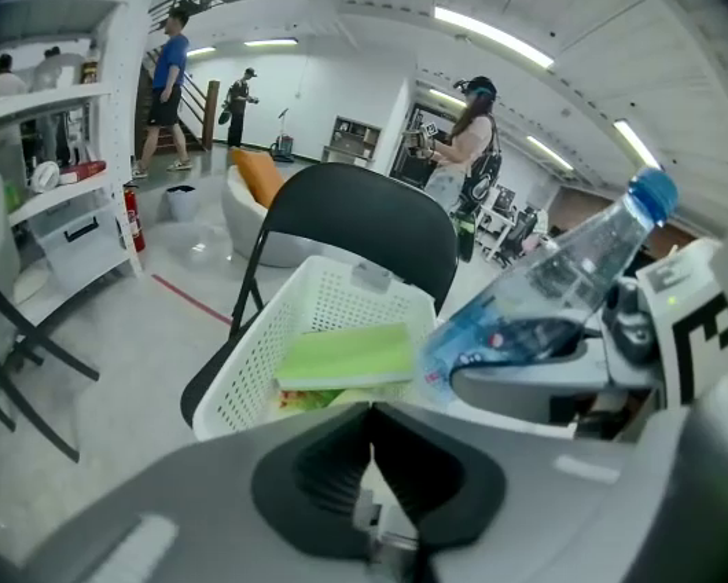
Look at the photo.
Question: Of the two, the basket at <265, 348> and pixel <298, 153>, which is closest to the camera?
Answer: The basket at <265, 348>, I think.

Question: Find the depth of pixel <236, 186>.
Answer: 1.06 m from the camera.

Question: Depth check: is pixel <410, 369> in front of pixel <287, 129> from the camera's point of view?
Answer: yes

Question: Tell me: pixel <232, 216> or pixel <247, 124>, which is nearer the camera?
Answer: Pretty sure it's pixel <232, 216>.

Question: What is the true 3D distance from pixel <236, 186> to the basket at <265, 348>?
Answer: ~1.23 m

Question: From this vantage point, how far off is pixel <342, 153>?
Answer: It's 3.34 m away.

